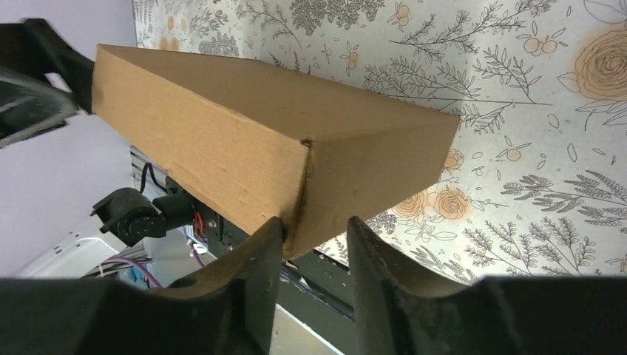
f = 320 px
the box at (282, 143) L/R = left
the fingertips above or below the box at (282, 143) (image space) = below
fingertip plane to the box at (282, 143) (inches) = 0.8
